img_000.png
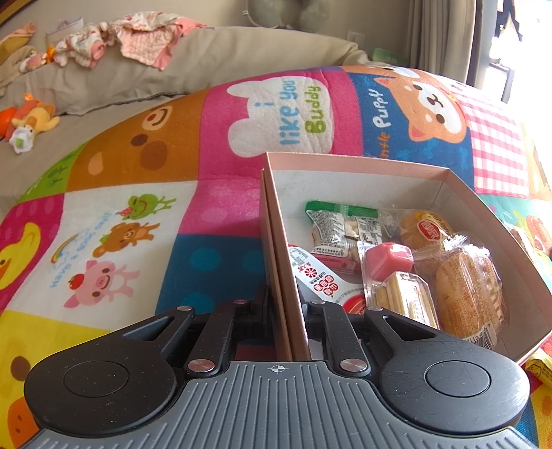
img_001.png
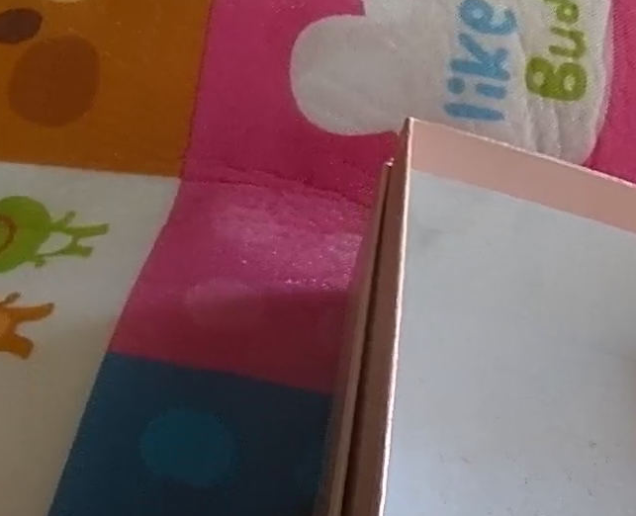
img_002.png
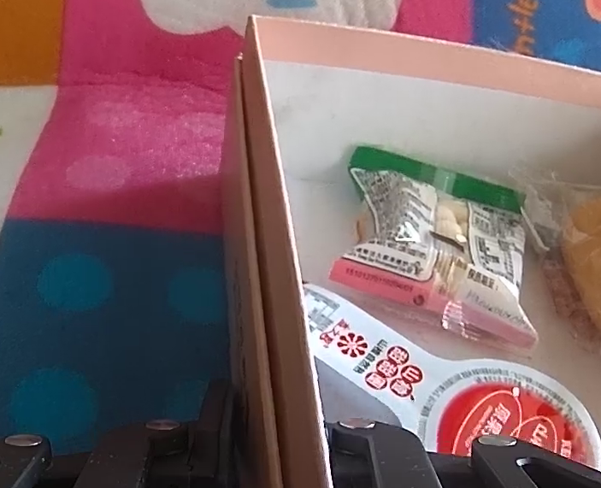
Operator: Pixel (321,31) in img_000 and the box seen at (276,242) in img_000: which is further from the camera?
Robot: pixel (321,31) in img_000
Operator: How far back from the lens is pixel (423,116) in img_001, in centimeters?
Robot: 28.6
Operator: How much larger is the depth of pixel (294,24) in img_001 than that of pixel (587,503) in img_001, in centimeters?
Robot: 10.1
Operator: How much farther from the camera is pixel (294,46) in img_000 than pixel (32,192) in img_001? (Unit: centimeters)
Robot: 47.7
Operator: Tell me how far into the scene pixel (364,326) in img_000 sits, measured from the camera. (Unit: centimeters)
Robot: 8.5
